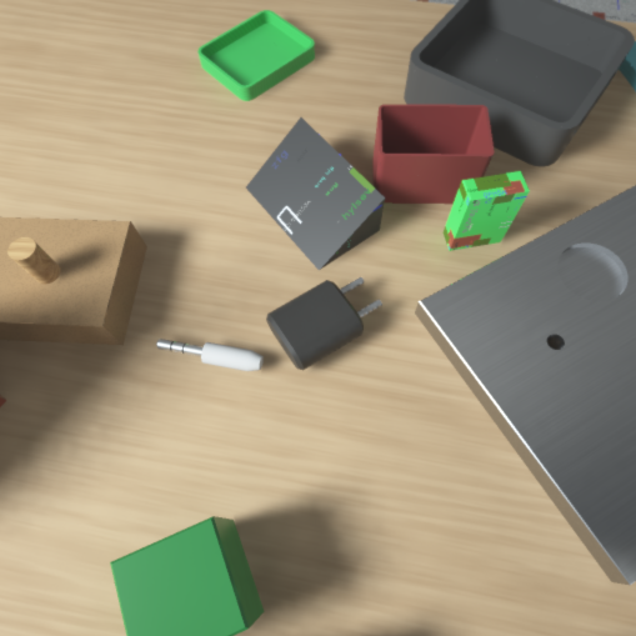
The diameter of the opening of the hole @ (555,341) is 0.01 m.
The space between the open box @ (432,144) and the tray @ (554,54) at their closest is 0.02 m.
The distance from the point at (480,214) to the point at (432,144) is 0.09 m.
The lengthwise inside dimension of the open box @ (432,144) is 0.07 m.
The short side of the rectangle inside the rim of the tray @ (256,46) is 0.06 m.
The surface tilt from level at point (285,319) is 2°.
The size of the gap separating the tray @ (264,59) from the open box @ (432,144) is 0.11 m.
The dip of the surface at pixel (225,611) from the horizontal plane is 0°.
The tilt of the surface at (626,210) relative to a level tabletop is 0°.
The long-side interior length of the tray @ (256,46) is 0.07 m.
